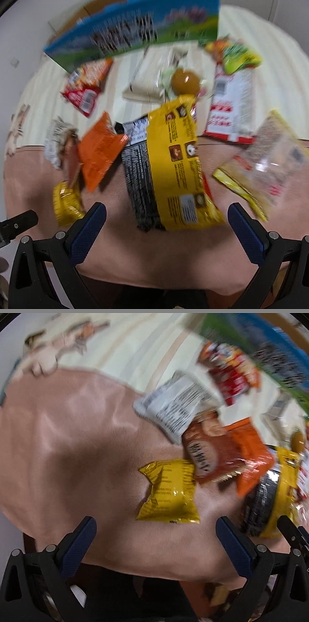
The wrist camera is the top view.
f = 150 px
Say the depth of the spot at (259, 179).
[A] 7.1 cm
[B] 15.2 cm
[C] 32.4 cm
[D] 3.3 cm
[B] 15.2 cm
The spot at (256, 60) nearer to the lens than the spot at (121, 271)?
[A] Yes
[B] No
[A] Yes
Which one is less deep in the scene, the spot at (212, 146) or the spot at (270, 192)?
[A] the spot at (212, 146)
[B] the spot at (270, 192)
[B] the spot at (270, 192)
